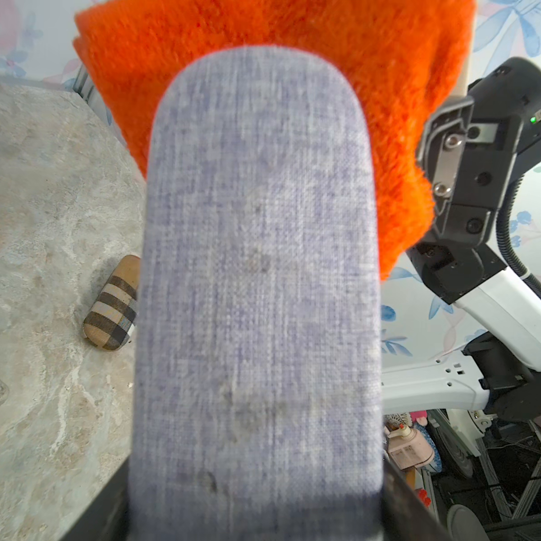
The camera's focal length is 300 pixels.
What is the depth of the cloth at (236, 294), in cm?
6.8
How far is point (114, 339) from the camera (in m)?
0.388
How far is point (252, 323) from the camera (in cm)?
6.5
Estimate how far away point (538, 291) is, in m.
0.314
